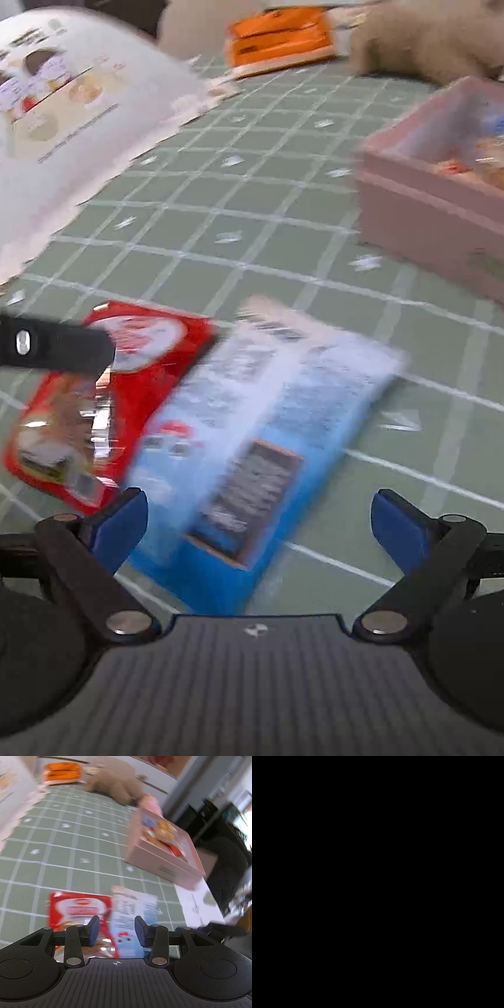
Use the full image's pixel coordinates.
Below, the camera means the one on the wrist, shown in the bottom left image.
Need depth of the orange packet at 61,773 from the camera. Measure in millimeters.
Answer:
385 millimeters, roughly.
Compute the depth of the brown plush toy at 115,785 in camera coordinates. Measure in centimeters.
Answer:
Estimated at 45.1 centimeters.
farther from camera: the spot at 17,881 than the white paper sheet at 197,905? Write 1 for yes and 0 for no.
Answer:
0
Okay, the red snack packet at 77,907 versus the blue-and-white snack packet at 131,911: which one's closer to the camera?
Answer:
Closer: the red snack packet
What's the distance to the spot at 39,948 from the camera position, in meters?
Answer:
0.061 meters or so.
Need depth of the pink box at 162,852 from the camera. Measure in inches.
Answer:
11.3 inches from the camera.
